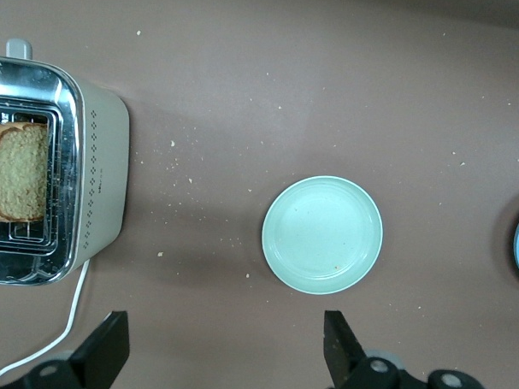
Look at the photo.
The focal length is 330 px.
Please say which is farther from the gripper's fingertips: the slice at (10, 150) or the blue plate at (322, 227). Return JSON. -> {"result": "blue plate"}
In this wrist-camera image, is the toaster at (16, 88) farther from the camera than the blue plate at (322, 227) or closer to it? Return JSON. -> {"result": "closer"}
Moving the toaster at (16, 88) horizontally to reach the blue plate at (322, 227): right or left? Return JSON. -> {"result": "right"}
Looking at the frame, which way is the blue plate at (322, 227) from the toaster at (16, 88), up or down? Return JSON. -> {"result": "down"}
